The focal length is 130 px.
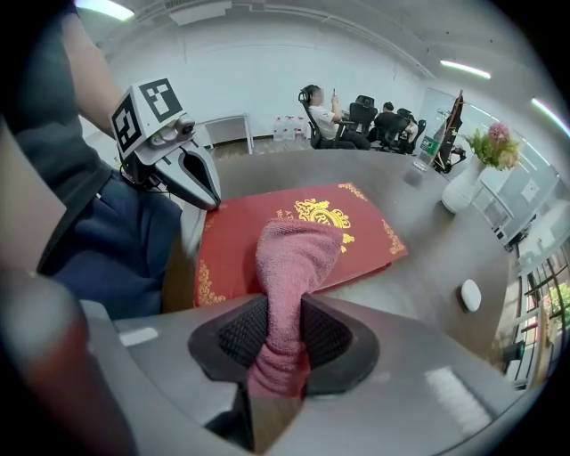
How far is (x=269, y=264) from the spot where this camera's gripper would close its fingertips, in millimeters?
25

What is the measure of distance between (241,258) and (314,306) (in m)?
0.098

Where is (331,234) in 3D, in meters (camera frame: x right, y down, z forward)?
(0.041, 0.005, 0.116)

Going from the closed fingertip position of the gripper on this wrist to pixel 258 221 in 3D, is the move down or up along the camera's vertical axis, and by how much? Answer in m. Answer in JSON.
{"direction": "up", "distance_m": 0.064}

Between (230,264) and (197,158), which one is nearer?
(230,264)

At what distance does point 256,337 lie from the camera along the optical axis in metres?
0.079

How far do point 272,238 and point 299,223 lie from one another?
0.028m

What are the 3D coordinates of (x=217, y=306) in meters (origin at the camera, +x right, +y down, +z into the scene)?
(-0.043, 0.050, 0.074)

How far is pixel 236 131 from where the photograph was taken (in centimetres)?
240.1

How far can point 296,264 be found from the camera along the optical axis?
104mm

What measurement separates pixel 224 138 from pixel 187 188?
3228 mm

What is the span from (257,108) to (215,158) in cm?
137.1

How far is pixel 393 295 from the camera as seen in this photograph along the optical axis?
0.153 meters

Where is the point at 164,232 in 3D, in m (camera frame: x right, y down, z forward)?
(-0.237, 0.007, 0.210)

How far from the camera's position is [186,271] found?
18.0cm

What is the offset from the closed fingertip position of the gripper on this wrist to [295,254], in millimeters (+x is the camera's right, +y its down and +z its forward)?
(15, -33, 1)

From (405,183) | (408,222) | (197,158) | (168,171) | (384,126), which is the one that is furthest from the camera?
(384,126)

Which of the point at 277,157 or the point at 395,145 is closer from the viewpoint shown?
the point at 277,157

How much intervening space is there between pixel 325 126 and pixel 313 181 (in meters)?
1.572

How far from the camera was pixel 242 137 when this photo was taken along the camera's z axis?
2536 millimetres

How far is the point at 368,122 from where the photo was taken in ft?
6.249

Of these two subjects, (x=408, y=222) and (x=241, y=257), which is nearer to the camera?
(x=241, y=257)

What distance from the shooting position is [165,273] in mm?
174

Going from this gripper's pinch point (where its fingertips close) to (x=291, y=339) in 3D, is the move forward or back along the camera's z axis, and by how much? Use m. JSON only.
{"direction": "back", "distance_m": 0.024}

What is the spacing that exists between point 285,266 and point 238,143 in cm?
331.9

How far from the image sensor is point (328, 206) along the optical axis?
0.203 metres

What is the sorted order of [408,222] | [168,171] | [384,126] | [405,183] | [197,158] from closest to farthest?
[168,171] → [197,158] → [408,222] → [405,183] → [384,126]
